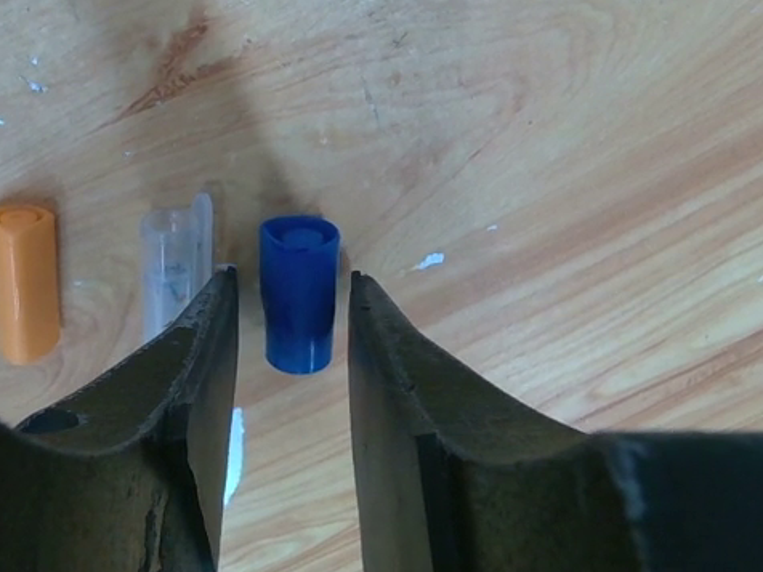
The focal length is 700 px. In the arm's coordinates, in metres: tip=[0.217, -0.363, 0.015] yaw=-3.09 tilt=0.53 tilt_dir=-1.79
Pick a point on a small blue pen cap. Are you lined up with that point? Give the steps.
Small blue pen cap: at (300, 237)
Going straight down, the gripper lands at: (294, 289)
Error right in the picture: about 0.000 m
Error up in the picture: about 0.014 m
Picture right, in the arm's axes = (cos(yaw), sin(yaw)) = (cos(-3.09), sin(-3.09)) = (-0.999, -0.052)
Picture up, in the arm's axes = (-sin(yaw), cos(yaw)) = (0.052, -0.999)
Move = error right * picture right + error up * picture up = 0.000 * (-0.999, -0.052) + 0.014 * (0.052, -0.999) = (0.001, -0.014) m
Target = tip + move = (0.217, -0.363) + (0.001, -0.014) = (0.218, -0.377) m
Distance to move = sqrt(0.001^2 + (-0.014)^2) = 0.014 m
Lined up (within 0.02 m)? 0.014 < 0.02, so yes
